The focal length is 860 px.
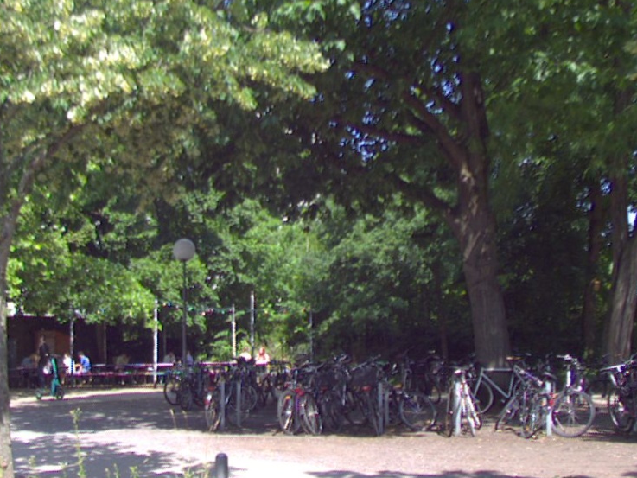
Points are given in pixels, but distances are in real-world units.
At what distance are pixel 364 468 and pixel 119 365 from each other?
80.4 ft

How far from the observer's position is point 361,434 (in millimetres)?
13153

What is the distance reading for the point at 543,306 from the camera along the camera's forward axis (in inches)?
1097

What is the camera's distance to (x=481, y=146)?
14541mm

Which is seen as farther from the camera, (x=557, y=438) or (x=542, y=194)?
(x=542, y=194)

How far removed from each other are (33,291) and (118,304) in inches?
106

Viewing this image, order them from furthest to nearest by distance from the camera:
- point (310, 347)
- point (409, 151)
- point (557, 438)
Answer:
point (310, 347), point (409, 151), point (557, 438)

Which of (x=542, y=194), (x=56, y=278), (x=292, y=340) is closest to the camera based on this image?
(x=56, y=278)

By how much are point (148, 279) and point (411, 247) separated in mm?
9915

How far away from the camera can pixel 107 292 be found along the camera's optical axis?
1254 inches

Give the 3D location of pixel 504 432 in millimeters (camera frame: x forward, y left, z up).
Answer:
(13361, -2798, -2873)

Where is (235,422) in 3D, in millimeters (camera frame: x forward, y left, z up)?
(15139, 1481, -3175)

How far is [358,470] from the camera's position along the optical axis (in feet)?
31.3

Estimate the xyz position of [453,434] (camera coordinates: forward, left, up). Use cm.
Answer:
(1289, -197, -282)

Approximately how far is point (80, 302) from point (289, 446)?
52.6 feet

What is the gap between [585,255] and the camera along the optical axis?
2810 centimetres

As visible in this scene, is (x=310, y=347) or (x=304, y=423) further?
(x=310, y=347)

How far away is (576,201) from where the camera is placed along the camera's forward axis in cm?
3032

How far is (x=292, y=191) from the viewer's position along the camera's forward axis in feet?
57.6

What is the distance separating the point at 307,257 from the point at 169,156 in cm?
2572

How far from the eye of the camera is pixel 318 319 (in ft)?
114

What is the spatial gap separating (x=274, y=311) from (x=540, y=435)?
26618 mm

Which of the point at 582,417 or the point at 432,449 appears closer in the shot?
the point at 432,449
